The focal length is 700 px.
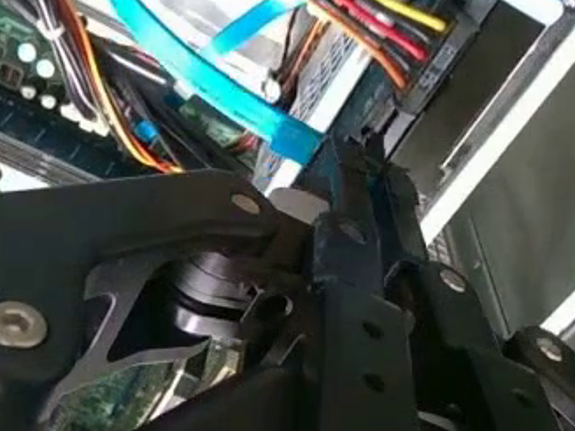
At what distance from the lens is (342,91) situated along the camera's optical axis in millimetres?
170

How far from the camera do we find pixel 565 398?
0.107 meters

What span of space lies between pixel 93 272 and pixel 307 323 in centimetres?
2.8

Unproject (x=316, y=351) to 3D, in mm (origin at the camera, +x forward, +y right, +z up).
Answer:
(85, 4, -17)

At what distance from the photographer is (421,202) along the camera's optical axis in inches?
7.05

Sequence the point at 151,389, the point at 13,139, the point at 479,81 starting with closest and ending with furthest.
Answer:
the point at 479,81, the point at 13,139, the point at 151,389

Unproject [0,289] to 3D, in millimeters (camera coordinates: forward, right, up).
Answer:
(75, -30, -8)

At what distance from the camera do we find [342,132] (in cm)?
17.7

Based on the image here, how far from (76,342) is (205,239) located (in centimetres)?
3.2

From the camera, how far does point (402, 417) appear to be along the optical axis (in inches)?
3.06

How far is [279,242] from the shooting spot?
113 millimetres

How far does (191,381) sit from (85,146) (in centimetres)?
11.5

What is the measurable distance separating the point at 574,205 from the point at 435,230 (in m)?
0.076

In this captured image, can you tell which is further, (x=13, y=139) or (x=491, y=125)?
(x=13, y=139)

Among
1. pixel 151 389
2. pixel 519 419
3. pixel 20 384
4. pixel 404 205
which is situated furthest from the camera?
pixel 151 389

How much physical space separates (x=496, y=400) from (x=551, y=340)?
0.036m

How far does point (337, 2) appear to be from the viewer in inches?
5.97

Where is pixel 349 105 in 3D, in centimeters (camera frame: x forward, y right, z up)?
(17.4, 1.6, 2.7)

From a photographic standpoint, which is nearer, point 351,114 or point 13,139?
point 351,114

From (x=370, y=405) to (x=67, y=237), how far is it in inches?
1.65

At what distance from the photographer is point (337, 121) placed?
0.581 ft

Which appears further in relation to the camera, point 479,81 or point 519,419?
point 479,81

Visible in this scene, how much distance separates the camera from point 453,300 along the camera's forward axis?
11.9cm
